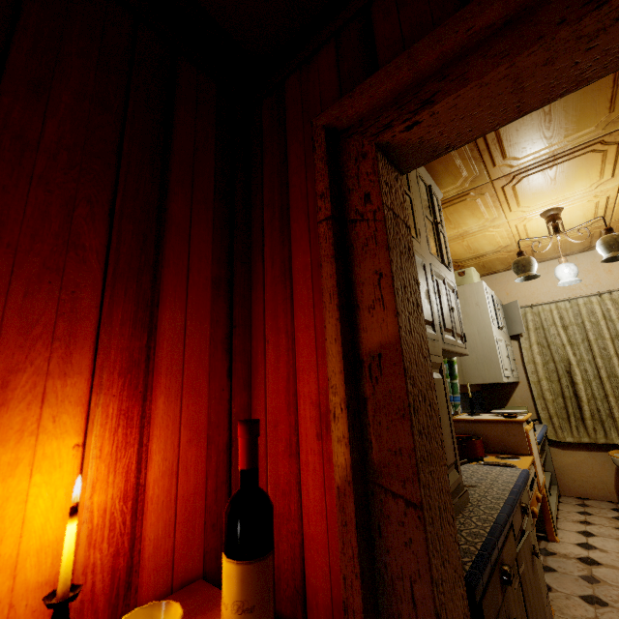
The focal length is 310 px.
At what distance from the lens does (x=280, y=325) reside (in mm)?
1217

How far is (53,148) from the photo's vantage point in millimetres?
890

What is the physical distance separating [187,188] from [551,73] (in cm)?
119

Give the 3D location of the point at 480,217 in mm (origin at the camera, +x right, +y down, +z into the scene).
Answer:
(1672, -905, 3031)

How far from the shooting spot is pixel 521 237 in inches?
138

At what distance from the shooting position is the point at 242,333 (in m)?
1.28

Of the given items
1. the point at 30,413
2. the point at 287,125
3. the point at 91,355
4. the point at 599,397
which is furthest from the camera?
the point at 599,397

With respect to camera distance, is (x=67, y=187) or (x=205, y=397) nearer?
(x=67, y=187)

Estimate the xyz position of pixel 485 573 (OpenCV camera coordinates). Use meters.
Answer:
(0.54, 0.81, 0.95)

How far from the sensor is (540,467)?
2.73m

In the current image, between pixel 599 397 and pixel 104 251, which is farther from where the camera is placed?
pixel 599 397

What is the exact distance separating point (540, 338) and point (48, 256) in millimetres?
4976

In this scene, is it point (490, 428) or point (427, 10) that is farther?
point (490, 428)

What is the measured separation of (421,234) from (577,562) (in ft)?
9.18

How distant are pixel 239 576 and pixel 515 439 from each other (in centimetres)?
273

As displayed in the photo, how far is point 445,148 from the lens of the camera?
1.04 metres

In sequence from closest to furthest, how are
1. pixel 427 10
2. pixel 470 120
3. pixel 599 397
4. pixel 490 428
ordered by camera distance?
pixel 470 120
pixel 427 10
pixel 490 428
pixel 599 397

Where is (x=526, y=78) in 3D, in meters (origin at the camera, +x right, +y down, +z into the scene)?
(0.57, -0.61, 0.82)

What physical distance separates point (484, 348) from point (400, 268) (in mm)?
2966

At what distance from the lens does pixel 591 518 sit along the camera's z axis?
3.08 metres

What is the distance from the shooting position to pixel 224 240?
1.31m

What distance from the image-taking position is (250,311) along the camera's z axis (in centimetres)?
134

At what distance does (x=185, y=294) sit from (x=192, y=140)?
67 cm
